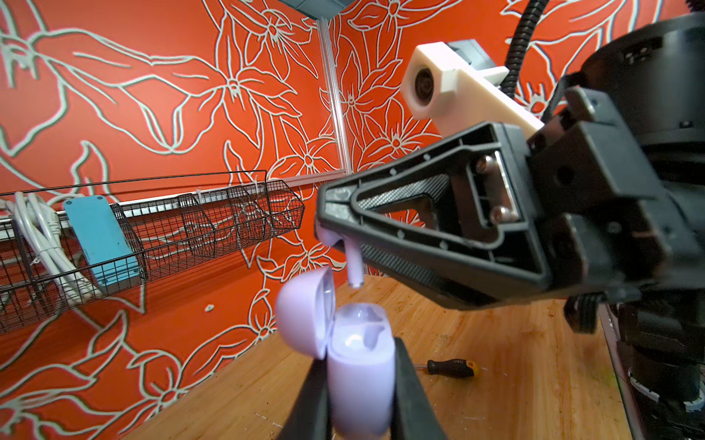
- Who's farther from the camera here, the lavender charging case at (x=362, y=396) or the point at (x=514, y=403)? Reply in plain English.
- The point at (x=514, y=403) is farther.
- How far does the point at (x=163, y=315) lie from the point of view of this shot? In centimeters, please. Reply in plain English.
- Maybe 54.3 cm.
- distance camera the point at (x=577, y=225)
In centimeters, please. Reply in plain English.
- Around 7.7 cm.
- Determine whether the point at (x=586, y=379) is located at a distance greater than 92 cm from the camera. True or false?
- false
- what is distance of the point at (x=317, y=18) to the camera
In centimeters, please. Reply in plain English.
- Close to 92.2 cm.
